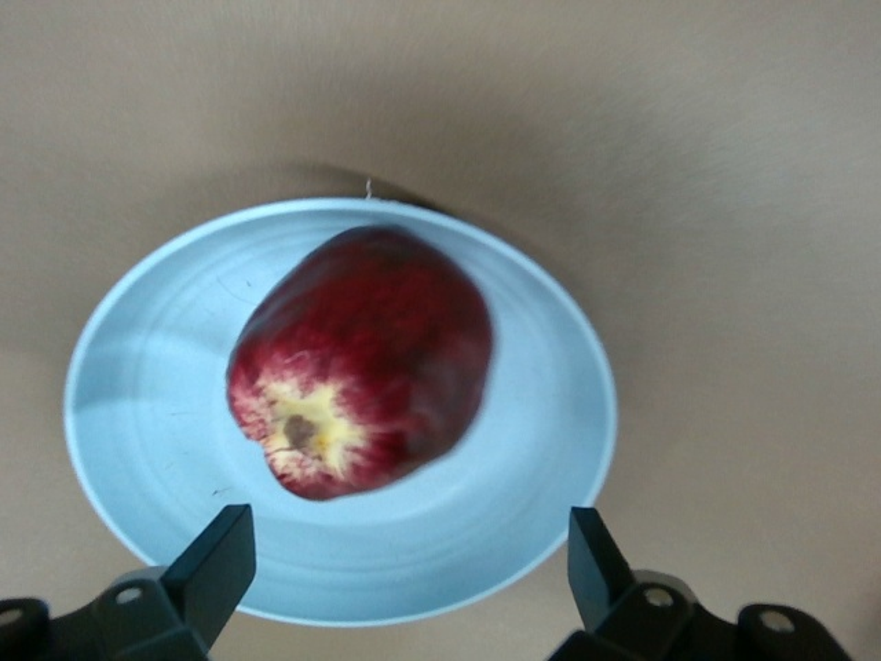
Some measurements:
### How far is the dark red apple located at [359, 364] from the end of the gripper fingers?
6.7 cm

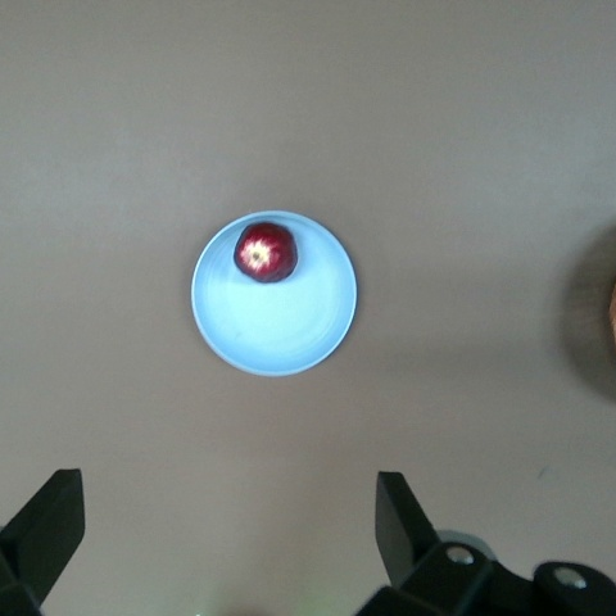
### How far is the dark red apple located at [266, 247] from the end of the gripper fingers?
39.2 cm

